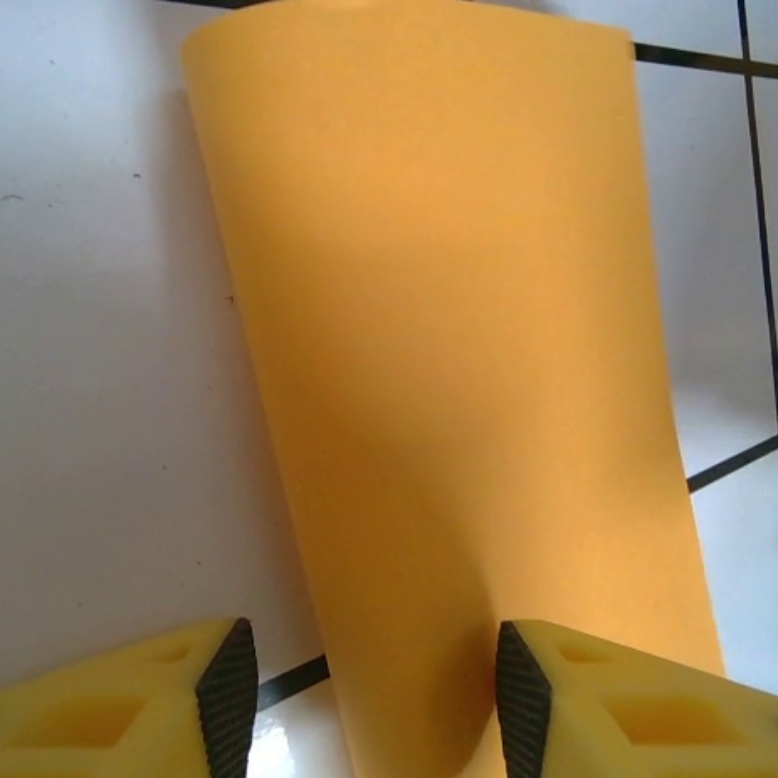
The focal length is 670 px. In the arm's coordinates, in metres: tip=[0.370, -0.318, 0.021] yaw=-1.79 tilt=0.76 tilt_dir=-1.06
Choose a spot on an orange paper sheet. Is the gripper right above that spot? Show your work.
Orange paper sheet: at (425, 172)
Where the gripper would land: (374, 649)
Error right in the picture ~ 0.003 m
Error up in the picture ~ 0.066 m
Picture right, in the arm's axes = (cos(yaw), sin(yaw)) = (cos(-1.79), sin(-1.79)) = (-0.217, -0.976)
Picture up, in the arm's axes = (-sin(yaw), cos(yaw)) = (0.976, -0.217)
Move = error right * picture right + error up * picture up = 0.003 * (-0.217, -0.976) + 0.066 * (0.976, -0.217) = (0.064, -0.017) m
Goal = tip + move = (0.370, -0.318) + (0.064, -0.017) = (0.434, -0.335) m
Distance to move = sqrt(0.064**2 + (-0.017)**2) = 0.066 m
Lined up (within 0.02 m)? 0.066 >= 0.02, so no
